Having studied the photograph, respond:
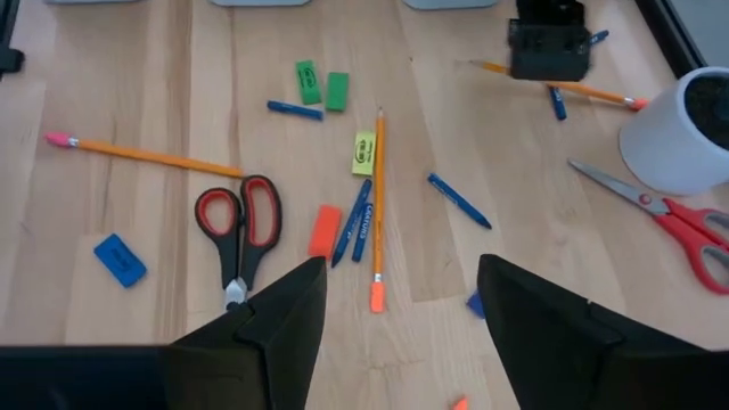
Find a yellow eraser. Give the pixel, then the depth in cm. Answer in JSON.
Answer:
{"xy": [363, 153], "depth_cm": 35.7}

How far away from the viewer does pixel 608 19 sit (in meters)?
0.444

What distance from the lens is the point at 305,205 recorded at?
0.339 metres

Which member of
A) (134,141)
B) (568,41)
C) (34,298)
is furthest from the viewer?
(134,141)

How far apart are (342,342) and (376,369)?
3.5cm

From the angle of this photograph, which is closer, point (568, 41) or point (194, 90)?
point (568, 41)

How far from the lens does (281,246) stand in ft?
1.065

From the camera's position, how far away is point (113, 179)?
0.337 meters

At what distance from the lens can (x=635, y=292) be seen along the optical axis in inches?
12.91

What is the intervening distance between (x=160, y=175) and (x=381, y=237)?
0.213 meters

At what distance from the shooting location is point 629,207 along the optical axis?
35.7 centimetres

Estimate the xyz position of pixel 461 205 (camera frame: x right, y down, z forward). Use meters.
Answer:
(0.089, -0.002, 0.343)

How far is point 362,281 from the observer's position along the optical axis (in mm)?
318

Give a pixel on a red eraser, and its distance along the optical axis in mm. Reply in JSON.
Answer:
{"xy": [325, 231], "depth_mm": 326}

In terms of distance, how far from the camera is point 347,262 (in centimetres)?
32.3

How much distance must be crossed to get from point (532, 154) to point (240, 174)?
287mm

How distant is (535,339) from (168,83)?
0.415 meters

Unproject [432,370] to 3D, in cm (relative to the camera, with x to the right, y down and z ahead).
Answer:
(5.3, 13.2, 29.6)

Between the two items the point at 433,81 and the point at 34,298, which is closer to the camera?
the point at 34,298
